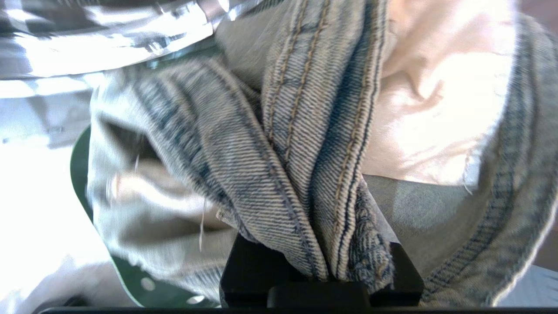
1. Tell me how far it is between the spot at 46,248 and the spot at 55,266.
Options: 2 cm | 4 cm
4 cm
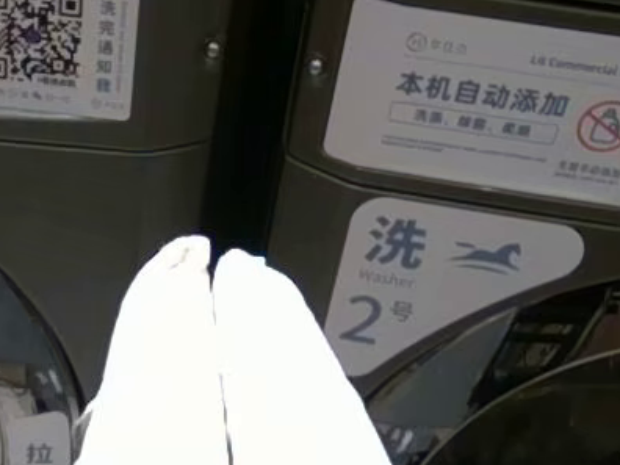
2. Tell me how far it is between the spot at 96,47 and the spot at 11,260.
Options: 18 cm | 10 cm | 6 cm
18 cm
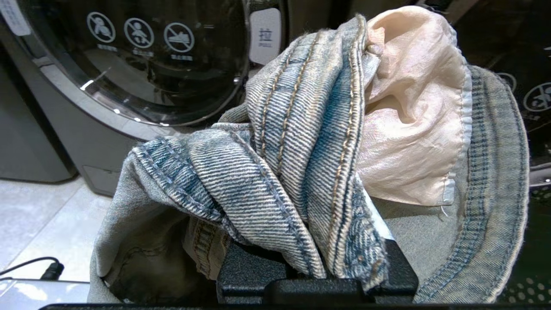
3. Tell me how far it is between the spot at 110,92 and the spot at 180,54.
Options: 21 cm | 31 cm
21 cm
